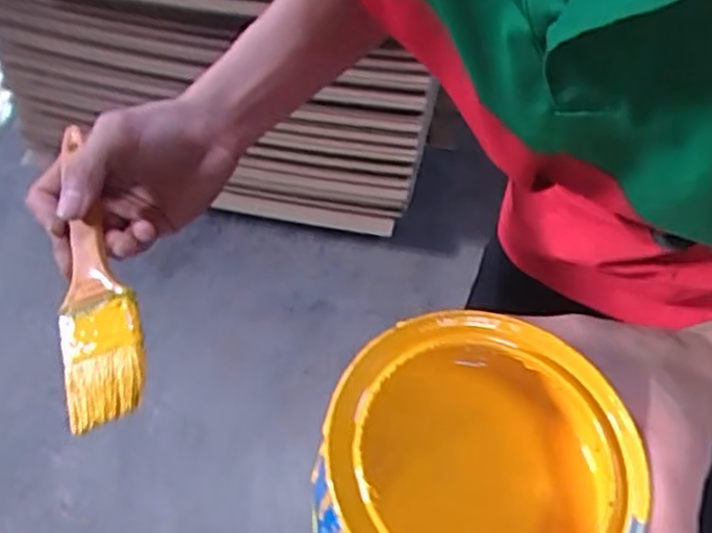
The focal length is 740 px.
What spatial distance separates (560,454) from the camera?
0.955 ft

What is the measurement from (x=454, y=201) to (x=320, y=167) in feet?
1.312

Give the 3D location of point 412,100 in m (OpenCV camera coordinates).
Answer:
(0.100, -0.294, 1.302)

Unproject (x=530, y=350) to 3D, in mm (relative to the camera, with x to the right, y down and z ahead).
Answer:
(65, 31, 273)

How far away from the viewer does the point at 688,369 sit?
299 millimetres

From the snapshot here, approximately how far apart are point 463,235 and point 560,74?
1.395 meters

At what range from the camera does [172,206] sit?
467 mm

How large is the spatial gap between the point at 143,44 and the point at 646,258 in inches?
44.60

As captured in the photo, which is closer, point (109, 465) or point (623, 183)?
point (623, 183)

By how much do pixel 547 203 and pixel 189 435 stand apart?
3.473ft

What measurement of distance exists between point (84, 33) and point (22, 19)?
0.349 ft

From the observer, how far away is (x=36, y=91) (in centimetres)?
145.9

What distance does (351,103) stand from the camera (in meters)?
1.306

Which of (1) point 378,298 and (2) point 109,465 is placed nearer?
(2) point 109,465

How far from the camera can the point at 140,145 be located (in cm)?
43.6

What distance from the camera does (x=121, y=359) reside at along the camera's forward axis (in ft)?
1.294

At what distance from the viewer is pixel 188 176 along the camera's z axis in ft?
1.525

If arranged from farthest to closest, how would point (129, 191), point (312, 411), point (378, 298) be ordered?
point (378, 298)
point (312, 411)
point (129, 191)

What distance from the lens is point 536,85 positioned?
0.346 m

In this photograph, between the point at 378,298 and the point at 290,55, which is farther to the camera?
the point at 378,298

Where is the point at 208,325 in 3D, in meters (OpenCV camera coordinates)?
(-0.311, 0.124, 1.554)

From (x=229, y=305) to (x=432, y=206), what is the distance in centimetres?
52.5

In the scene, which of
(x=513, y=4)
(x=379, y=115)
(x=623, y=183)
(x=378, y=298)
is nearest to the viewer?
(x=513, y=4)
